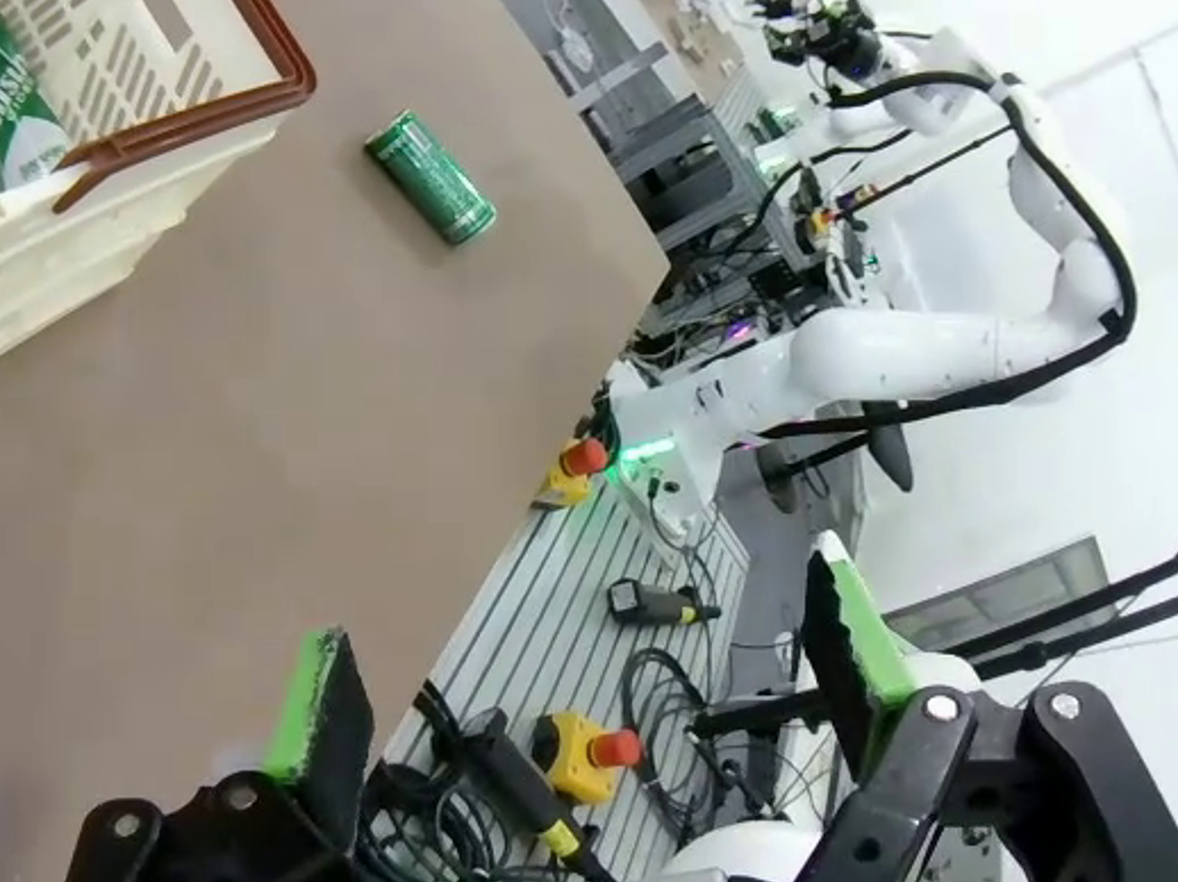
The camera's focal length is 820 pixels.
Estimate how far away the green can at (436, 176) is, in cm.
76.2
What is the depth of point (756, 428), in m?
1.06
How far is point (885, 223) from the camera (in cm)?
349.7
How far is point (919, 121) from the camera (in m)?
1.04
